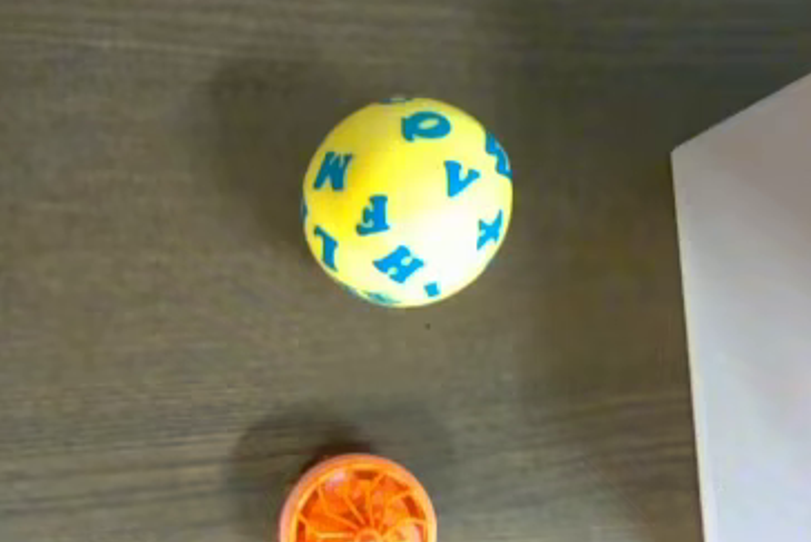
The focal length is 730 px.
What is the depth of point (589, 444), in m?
0.273
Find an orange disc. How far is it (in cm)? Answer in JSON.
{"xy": [359, 520], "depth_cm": 23.3}
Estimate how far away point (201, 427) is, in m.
0.256
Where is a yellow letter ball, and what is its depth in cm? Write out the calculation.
Pixel: (411, 168)
Edge pixels: (304, 202), (511, 202)
Span in the image = 511 - 304 = 207 px
True span ≈ 6.2 cm
Depth = focal length * true span / span in the image = 730 * 6.2 / 207 = 21.9 cm
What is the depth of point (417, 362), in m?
0.267
